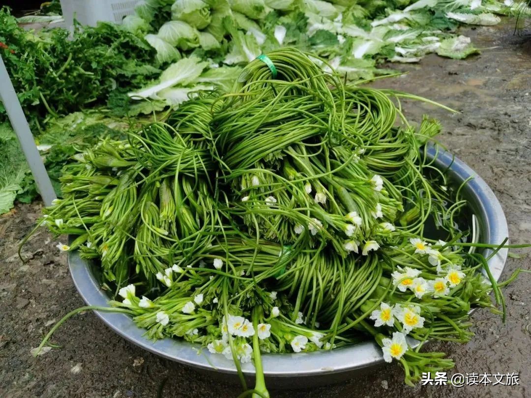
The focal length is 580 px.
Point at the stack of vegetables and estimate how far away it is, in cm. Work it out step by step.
Pixel: (279, 223)
Opposite edges: (62, 188), (483, 258)
Apparent span = √((483 − 62)² + (258 − 188)²) = 427 px
True span ≈ 59.9 cm
Depth = focal length × true span ÷ apparent span = 580 × 59.9 ÷ 427 = 81.4 cm
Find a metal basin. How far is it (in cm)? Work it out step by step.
Pixel: (300, 360)
Opposite edges: (132, 342), (508, 233)
Apparent span = √((508 − 132)² + (342 − 233)²) = 391 px
True span ≈ 48.8 cm
Depth = focal length × true span ÷ apparent span = 580 × 48.8 ÷ 391 = 72.4 cm
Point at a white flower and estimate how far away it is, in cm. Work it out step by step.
Pixel: (394, 346)
Opposite edges: (385, 360), (403, 333)
Apparent span = √((403 − 385)² + (360 − 333)²) = 32 px
True span ≈ 3.9 cm
Depth = focal length × true span ÷ apparent span = 580 × 3.9 ÷ 32 = 70.7 cm
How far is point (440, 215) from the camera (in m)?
0.966
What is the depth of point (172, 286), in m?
0.772
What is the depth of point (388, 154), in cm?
94.5
